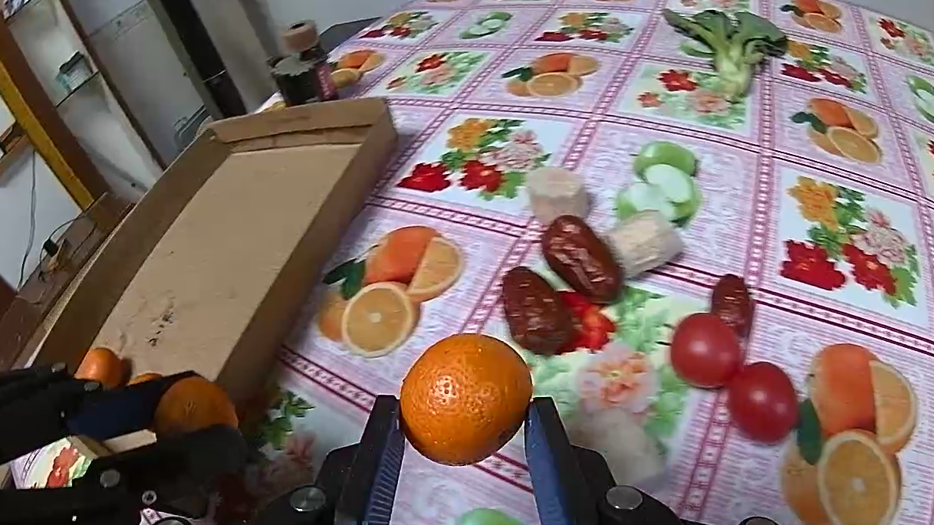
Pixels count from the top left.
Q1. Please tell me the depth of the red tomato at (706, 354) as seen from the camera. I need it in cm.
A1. Maybe 16.5 centimeters.

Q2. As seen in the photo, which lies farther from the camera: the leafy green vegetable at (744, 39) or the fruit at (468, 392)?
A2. Looks like the leafy green vegetable.

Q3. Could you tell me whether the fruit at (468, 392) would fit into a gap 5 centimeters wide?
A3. yes

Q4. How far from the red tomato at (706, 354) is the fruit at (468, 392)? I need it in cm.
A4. It's about 10.9 centimeters.

